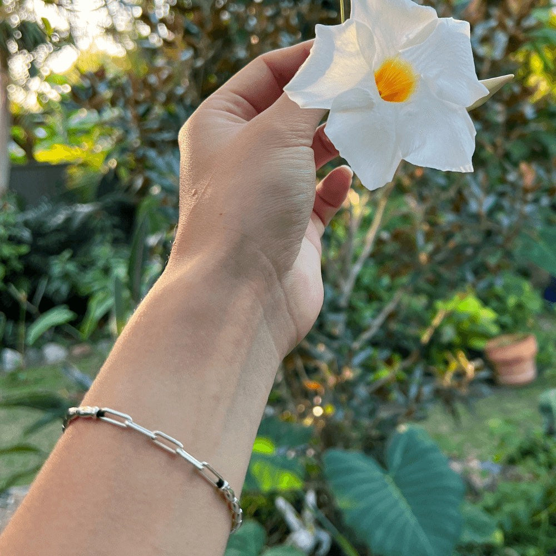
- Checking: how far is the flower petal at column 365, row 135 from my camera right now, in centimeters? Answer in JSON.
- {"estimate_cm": 25.0}
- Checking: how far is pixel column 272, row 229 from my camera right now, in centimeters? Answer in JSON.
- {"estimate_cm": 30.2}
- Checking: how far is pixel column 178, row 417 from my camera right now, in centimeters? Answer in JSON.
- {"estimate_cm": 27.3}
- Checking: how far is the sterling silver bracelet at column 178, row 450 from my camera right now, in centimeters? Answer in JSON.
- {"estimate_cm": 26.8}
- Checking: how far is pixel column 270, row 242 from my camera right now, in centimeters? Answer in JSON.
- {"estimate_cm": 30.5}
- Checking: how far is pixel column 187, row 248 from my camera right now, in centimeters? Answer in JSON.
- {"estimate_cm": 30.6}
